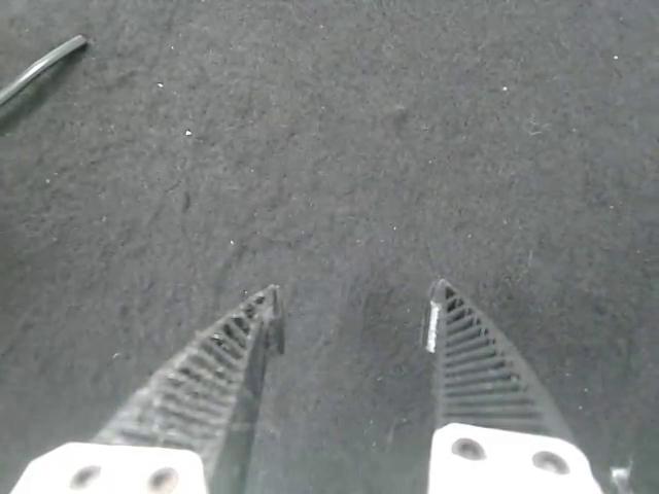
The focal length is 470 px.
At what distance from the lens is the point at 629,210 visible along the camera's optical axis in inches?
6.70

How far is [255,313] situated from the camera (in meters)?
0.117

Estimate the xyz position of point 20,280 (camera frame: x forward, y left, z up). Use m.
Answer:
(0.168, 0.108, -0.014)

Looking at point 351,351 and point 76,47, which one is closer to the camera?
point 351,351

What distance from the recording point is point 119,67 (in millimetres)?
183

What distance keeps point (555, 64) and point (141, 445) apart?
7.43 inches

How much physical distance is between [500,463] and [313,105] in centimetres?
14.0

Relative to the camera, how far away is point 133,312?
0.165 meters

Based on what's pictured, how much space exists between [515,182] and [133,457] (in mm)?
151

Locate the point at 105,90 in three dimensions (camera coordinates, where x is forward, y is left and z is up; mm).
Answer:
(181, 84, 58)

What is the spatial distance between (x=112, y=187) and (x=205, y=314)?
59 mm

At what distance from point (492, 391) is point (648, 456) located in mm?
104

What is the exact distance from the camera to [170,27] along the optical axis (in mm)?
186

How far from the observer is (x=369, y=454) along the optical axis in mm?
155

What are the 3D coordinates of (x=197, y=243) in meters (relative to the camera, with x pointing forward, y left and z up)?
(0.169, 0.046, -0.001)

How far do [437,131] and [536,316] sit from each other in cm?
7.6

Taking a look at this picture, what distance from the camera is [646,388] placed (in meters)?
0.158

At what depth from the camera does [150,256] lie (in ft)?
0.552

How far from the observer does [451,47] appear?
0.184m

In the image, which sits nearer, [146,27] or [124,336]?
[124,336]
